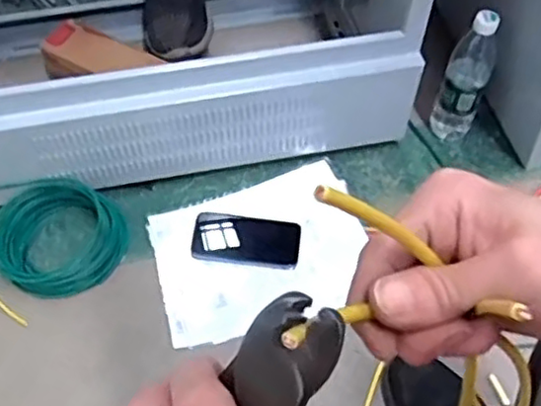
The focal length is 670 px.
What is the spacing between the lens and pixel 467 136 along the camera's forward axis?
115.0cm

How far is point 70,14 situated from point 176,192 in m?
0.422

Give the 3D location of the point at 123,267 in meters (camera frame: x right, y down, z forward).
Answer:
(-0.210, 0.093, 0.956)

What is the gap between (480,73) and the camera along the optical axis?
1.047m

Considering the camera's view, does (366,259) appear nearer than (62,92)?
Yes

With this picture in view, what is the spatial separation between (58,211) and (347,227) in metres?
0.433

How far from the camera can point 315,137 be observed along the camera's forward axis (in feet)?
3.536

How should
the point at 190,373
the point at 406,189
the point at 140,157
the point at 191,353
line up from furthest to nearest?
the point at 406,189
the point at 140,157
the point at 191,353
the point at 190,373

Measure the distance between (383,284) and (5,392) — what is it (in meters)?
0.740

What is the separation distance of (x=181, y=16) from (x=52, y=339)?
57.1 centimetres

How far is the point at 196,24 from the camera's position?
1176 mm

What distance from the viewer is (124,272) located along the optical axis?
95.3 centimetres

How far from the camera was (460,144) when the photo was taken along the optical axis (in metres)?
1.150

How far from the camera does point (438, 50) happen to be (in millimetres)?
1290

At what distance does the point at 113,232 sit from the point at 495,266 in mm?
796

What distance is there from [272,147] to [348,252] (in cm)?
19.8

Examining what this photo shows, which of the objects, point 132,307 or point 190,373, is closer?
point 190,373

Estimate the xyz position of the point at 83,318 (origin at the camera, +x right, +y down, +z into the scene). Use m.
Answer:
(-0.258, 0.160, 0.915)

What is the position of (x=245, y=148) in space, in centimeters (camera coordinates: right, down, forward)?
(-3.8, -8.1, 102.0)

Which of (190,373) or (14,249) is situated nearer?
(190,373)

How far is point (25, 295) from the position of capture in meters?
0.932

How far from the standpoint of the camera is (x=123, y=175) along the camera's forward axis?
1006mm

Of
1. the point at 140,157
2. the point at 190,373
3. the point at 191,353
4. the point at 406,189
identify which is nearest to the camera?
the point at 190,373
